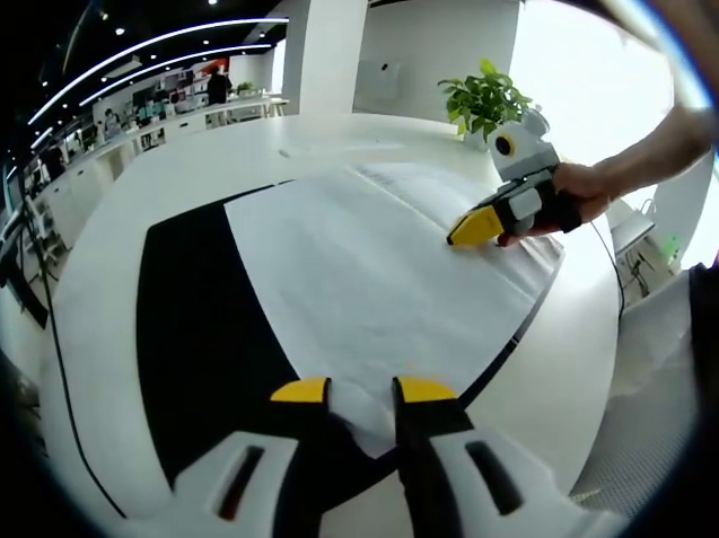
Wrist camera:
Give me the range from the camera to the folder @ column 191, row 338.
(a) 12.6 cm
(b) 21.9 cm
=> a
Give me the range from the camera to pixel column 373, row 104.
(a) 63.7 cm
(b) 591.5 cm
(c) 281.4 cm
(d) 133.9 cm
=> c
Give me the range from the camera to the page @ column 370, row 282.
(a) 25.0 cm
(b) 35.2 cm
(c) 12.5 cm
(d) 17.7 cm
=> d
